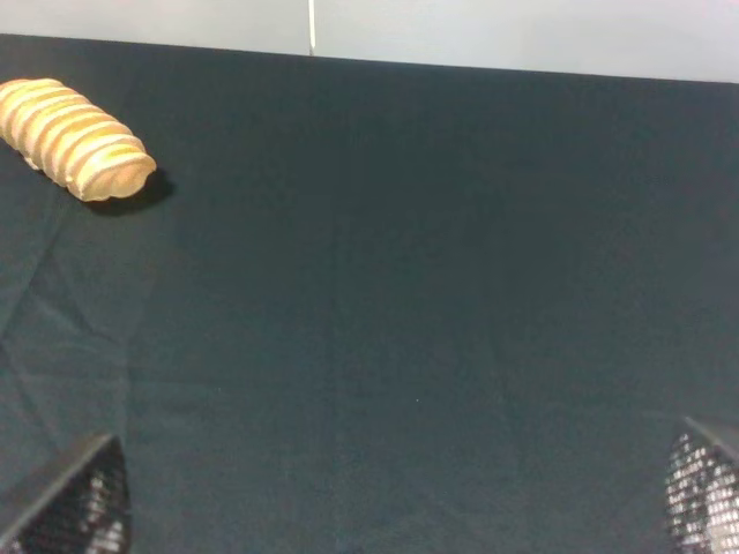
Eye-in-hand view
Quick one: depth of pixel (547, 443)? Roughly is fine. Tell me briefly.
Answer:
0.39 m, roughly.
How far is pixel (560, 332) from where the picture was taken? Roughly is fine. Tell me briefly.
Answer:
It's 0.44 m away.
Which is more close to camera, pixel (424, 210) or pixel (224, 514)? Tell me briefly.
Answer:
Pixel (224, 514) sits closer.
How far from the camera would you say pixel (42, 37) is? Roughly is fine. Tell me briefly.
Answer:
It's about 0.64 m away.
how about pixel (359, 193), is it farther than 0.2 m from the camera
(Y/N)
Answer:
Y
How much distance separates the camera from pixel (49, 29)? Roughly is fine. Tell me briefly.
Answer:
Roughly 0.65 m.
